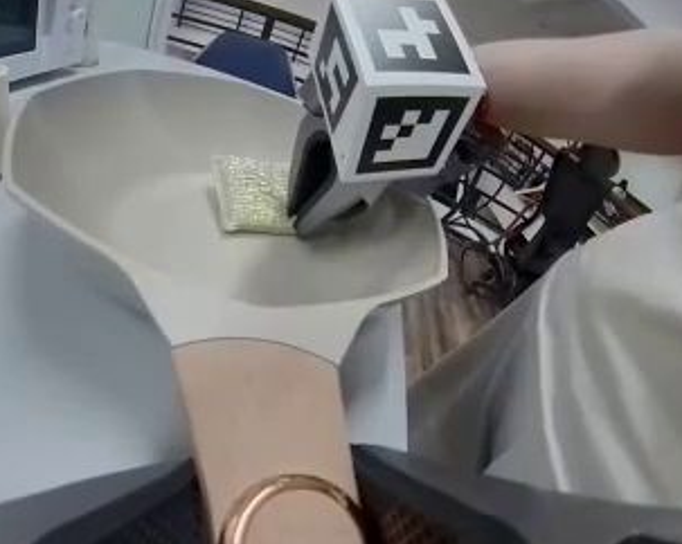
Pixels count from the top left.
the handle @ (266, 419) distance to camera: 0.097 m
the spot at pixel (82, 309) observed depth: 0.163 m
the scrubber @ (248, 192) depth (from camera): 0.284 m
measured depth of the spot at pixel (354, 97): 0.150 m
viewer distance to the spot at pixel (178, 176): 0.296 m
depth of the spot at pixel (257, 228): 0.283 m
